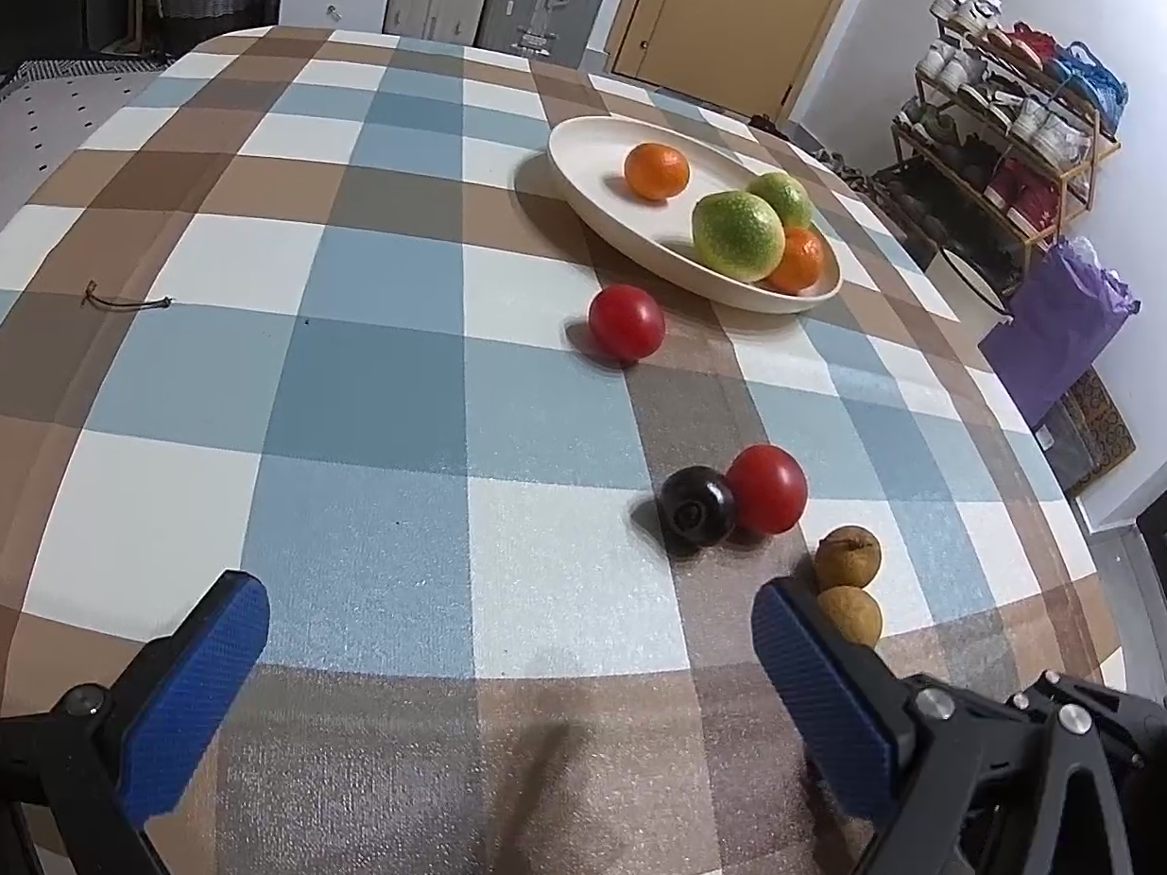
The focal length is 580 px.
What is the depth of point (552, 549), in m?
0.174
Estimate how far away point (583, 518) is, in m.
0.185
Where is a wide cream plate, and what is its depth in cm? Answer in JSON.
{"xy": [591, 146], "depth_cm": 35.4}
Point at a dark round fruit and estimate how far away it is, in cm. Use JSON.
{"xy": [695, 501], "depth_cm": 17.5}
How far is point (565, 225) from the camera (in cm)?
30.1
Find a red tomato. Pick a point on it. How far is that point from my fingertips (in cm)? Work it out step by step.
Where the fingertips would meet: at (509, 560), depth ≈ 13.1 cm
Red tomato: at (627, 321), depth ≈ 22.3 cm
Forward = object depth − fingertip depth = 22.3 − 13.1 = 9.2 cm
Right of the fingertips ≈ 4.6 cm
Down from the fingertips ≈ -6.9 cm
Distance = √(forward² + right² + down²) = √(9.2² + 4.6² + (-6.9)²) = 12.4 cm
